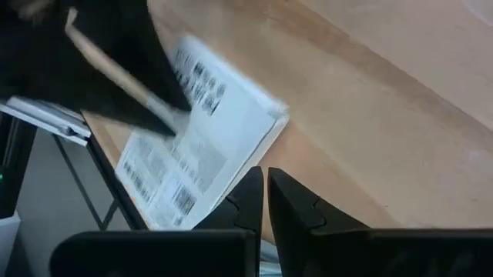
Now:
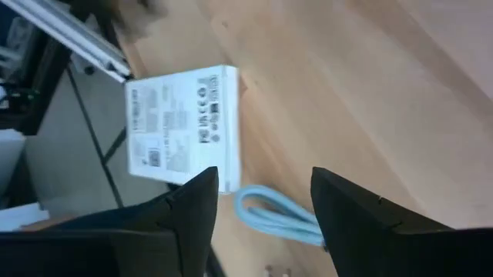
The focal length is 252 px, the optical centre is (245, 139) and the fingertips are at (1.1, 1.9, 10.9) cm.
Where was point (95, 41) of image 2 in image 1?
[52, 109]
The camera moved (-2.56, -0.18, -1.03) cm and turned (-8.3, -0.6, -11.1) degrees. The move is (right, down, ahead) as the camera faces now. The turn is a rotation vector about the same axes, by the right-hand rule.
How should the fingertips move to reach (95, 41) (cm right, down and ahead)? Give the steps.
Match in image 1: (52, 109)
Lens distortion: small
Without the rotation = (52, 109) rotated by (8.3, 0.6, 11.1) degrees = (62, 34)
Disparity in x = 62 - 95 = -33 px
Pixels from centre = 62 - 245 = -183 px
Depth = (focal length * move right - pixels from centre * move ahead) / disparity = (252 * (-2.56) - (-183) * (-1.03)) / (-33) = (-645.12 - 188.49) / (-33) = -833.61 / (-33) = 25.3 cm
Right of the camera: about -15.2 cm
Down from the camera: about -10.0 cm
Offset = (right, down, depth) - fingertips = (-15.2, -10.0, 25.3) - (1.1, 1.9, 10.9) = (-16.3, -11.9, 14.4) cm
Between the fingers? no
